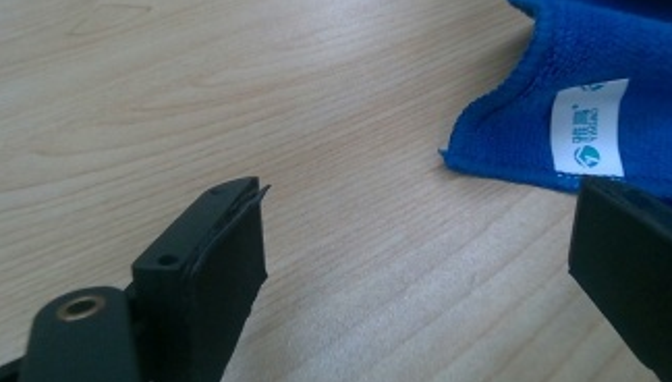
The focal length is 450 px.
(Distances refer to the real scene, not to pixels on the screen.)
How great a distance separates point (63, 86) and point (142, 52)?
2.9 centimetres

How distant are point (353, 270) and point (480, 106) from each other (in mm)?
69

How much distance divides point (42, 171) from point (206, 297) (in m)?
0.104

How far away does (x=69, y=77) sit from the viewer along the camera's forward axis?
0.166 m

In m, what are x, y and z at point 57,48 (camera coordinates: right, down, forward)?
(-0.104, -0.053, 0.174)

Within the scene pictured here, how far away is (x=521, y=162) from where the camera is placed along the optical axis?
0.143m

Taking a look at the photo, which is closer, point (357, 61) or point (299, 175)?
point (299, 175)

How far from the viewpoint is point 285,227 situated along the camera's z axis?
134 mm

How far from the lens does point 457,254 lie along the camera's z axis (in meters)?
0.129

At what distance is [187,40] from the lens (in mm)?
176

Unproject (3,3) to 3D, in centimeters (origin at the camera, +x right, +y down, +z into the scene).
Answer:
(-13.3, -7.5, 18.8)

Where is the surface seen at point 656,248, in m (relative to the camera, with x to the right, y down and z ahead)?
(0.053, 0.009, 0.070)

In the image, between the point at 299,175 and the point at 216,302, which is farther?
the point at 299,175

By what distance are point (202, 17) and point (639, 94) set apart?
0.165 m

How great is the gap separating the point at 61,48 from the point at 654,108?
8.41 inches

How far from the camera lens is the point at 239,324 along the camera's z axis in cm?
8.7

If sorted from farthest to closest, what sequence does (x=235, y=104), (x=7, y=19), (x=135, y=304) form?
(x=7, y=19), (x=235, y=104), (x=135, y=304)

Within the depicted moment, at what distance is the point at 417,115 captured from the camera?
15.6 centimetres

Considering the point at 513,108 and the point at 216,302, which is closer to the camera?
the point at 216,302

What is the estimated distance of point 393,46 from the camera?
174 mm

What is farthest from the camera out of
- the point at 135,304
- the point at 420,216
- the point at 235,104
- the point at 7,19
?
the point at 7,19

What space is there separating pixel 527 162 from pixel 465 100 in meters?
0.033

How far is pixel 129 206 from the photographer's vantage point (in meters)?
0.138
